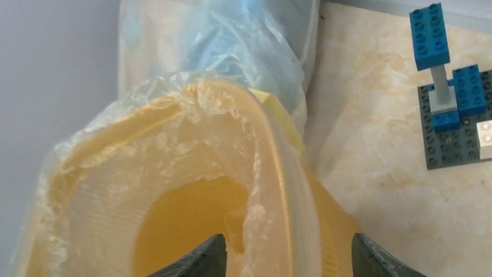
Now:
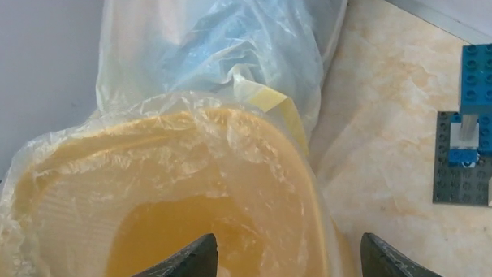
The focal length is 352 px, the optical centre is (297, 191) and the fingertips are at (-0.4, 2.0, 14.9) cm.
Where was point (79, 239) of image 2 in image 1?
[105, 228]
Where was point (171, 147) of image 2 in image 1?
[166, 131]
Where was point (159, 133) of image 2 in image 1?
[151, 116]
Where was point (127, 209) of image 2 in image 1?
[141, 199]
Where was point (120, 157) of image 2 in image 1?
[126, 147]
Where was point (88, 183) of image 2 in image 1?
[106, 176]
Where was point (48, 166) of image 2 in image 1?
[71, 162]
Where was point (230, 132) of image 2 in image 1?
[207, 104]
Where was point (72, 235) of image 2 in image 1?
[99, 225]
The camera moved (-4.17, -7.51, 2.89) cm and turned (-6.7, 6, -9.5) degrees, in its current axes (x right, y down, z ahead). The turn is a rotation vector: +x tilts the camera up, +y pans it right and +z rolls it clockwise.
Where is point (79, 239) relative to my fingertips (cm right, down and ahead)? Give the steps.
Match in image 1: (105, 228)
Lens distortion: small
Corrected for the turn = (105, 228) rotated by (6.7, -6, 9.5) degrees = (54, 150)
Disparity in y = 150 - 239 = -89 px
Pixels from centre = 150 - 191 = -41 px
Depth = (focal length · move down - pixels from centre · move ahead) / disparity = (352 · (-7.51) - (-41) · 2.89) / (-89) = (-2643.52 - (-118.49)) / (-89) = -2525.03 / (-89) = 28.4 cm
Right of the camera ≈ -17.8 cm
Down from the camera ≈ 3.9 cm
Offset = (right, down, depth) - fingertips = (-17.8, 3.9, 28.4) - (-0.4, 2.0, 14.9) = (-17.4, 1.9, 13.5) cm
Between the fingers? no
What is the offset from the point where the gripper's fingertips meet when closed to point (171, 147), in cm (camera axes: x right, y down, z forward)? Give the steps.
Match in image 1: (166, 131)
Lens distortion: small
Corrected for the turn = (166, 131) rotated by (6.7, -6, 9.5) degrees = (134, 58)
Disparity in y = 58 - 147 = -89 px
Pixels from centre = 58 - 191 = -133 px
Depth = (focal length · move down - pixels from centre · move ahead) / disparity = (352 · (-7.51) - (-133) · 2.89) / (-89) = (-2643.52 - (-384.37)) / (-89) = -2259.15 / (-89) = 25.4 cm
Right of the camera = (x - centre x) · depth / focal length = (171 - 297) · 25.4 / 352 = -9.1 cm
Down from the camera = (y - centre y) · depth / focal length = (147 - 191) · 25.4 / 352 = -3.2 cm
Offset = (right, down, depth) - fingertips = (-9.1, -3.2, 25.4) - (-0.4, 2.0, 14.9) = (-8.7, -5.2, 10.5) cm
Between the fingers? no
